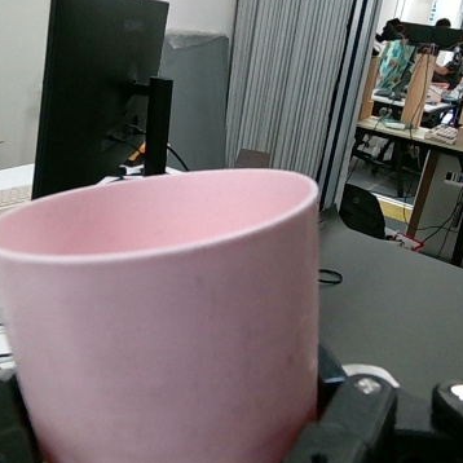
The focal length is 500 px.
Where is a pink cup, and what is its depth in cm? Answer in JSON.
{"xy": [157, 296], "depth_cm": 7.8}
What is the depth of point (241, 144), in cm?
264.4
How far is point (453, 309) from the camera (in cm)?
90.3
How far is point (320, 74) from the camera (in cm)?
235.2
